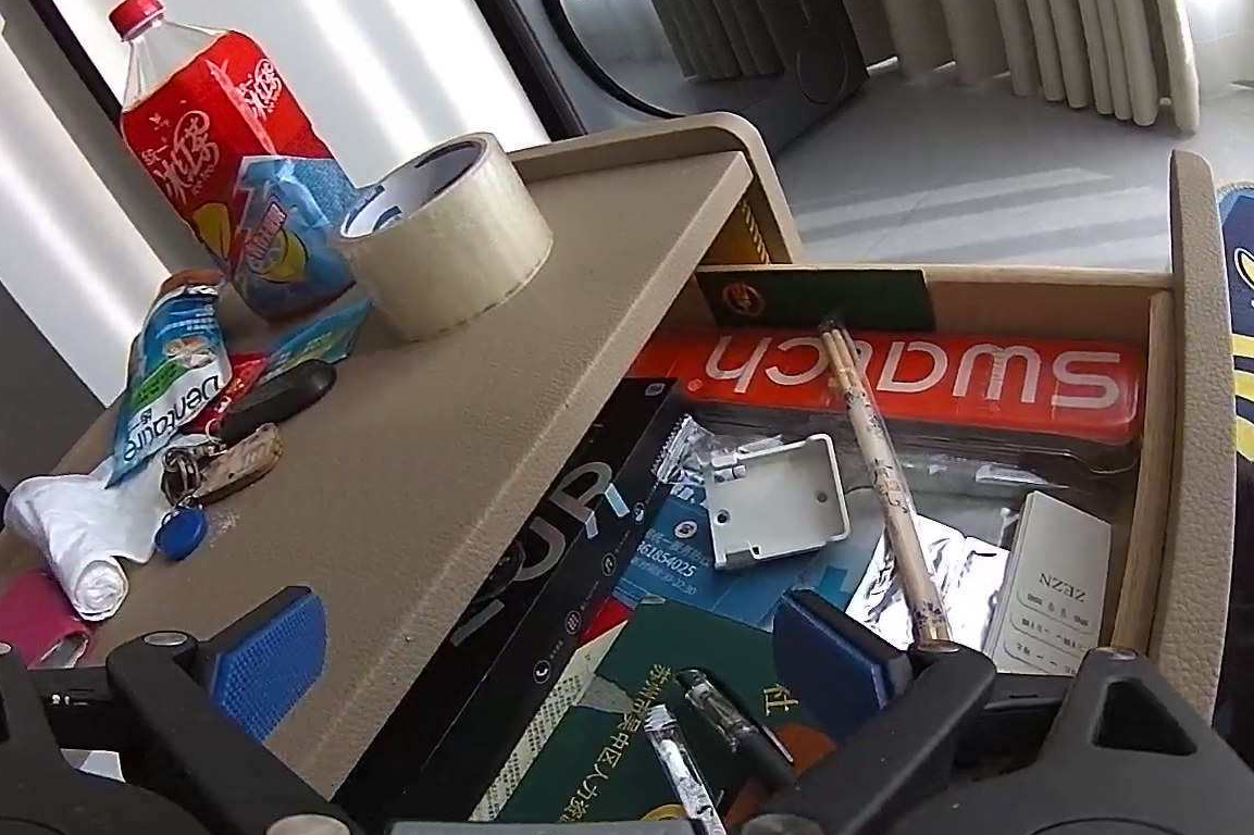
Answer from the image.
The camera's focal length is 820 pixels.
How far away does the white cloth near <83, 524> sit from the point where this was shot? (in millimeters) about 345 millimeters
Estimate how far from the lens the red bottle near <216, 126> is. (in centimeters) about 38.6 centimeters
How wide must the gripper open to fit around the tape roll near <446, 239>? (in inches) about 3.3 inches
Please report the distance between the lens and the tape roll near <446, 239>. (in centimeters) about 33.2 centimeters
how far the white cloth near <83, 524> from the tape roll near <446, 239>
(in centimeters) about 22.3 centimeters
